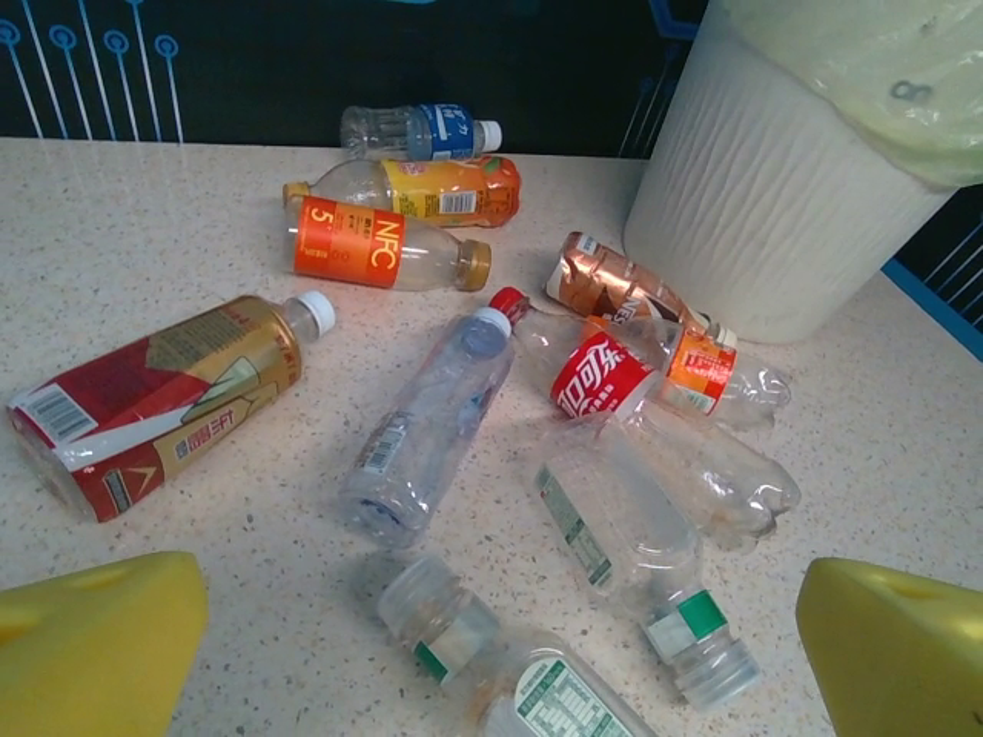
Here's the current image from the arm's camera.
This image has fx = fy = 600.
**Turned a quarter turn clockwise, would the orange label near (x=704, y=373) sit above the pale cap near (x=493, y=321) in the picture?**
no

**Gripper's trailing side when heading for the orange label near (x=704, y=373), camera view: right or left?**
left

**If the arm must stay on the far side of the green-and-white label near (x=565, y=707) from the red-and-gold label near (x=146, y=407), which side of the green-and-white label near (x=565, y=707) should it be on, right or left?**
right

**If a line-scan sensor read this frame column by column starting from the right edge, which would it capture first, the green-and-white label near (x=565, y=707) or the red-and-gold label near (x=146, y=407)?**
the green-and-white label

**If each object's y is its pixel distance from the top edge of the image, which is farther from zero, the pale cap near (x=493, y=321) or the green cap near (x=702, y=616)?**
the green cap

